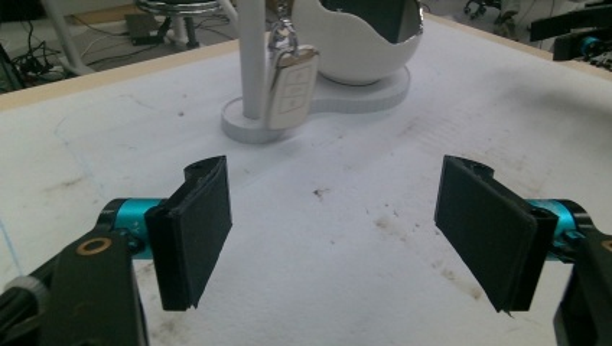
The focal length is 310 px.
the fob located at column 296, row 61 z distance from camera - 22.8 centimeters.
